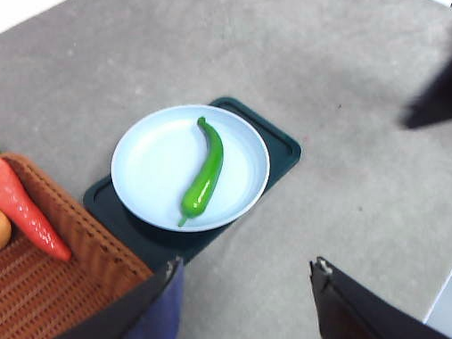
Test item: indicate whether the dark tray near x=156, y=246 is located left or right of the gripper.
left
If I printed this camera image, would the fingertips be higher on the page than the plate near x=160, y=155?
No.
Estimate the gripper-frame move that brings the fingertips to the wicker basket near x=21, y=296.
24.1 cm to the left, 18.6 cm down and 25.0 cm forward.
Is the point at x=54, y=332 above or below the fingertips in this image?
Below.
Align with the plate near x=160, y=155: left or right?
left
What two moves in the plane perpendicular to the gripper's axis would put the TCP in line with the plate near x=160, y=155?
12.2 cm to the left and 7.9 cm down.
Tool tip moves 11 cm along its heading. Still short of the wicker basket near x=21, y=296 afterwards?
Yes.
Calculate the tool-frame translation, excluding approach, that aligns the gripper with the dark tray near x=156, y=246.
10.9 cm to the left and 15.9 cm down.
